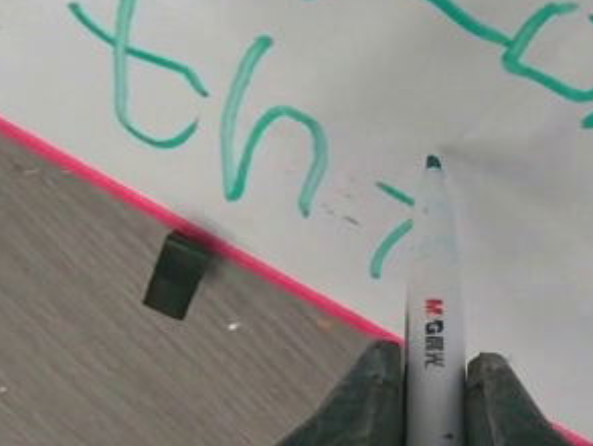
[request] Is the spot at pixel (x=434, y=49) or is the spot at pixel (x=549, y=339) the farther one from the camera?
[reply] spot at pixel (x=549, y=339)
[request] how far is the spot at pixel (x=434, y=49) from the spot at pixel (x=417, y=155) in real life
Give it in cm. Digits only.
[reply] 3.0
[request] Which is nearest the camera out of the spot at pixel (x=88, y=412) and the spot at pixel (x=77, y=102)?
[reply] spot at pixel (x=77, y=102)
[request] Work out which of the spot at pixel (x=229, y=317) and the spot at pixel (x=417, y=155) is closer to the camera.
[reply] spot at pixel (x=417, y=155)
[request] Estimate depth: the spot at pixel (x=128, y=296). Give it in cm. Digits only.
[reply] 29.5
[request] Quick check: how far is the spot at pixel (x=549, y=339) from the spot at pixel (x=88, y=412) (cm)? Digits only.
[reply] 15.9
